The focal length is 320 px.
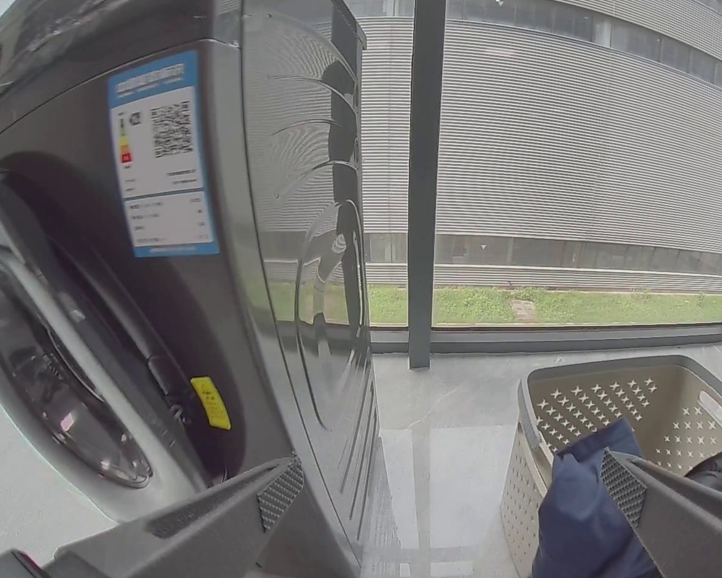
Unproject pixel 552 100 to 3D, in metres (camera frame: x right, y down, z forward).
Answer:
(0.514, -0.556, 0.726)

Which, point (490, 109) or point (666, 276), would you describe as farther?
point (666, 276)

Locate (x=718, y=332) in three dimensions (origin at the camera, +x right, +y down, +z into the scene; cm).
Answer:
(151.7, 18.5, 82.1)

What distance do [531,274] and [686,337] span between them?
2.574 feet

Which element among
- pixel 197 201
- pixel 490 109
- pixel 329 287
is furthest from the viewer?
pixel 490 109

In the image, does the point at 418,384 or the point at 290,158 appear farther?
the point at 418,384

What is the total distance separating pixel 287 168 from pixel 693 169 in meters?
1.292

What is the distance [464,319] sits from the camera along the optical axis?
1.071 meters

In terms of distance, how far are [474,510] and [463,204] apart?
80.7 cm

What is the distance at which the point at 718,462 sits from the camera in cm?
21.4

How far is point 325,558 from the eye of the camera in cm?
38.4

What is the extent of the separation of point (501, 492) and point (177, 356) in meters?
0.663

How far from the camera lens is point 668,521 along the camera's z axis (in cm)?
4.2

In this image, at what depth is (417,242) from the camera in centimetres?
81.1

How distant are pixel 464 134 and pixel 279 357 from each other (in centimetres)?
83.2

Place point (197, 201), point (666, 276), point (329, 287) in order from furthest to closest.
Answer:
1. point (666, 276)
2. point (329, 287)
3. point (197, 201)

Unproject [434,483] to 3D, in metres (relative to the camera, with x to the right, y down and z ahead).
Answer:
(0.143, 0.427, 0.617)

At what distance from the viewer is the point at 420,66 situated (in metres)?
0.633

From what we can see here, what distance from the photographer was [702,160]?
65.6cm

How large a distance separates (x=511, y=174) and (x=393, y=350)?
0.678 meters

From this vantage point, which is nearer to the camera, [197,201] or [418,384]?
[197,201]

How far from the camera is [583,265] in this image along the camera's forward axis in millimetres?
912

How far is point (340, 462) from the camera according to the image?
0.393 m
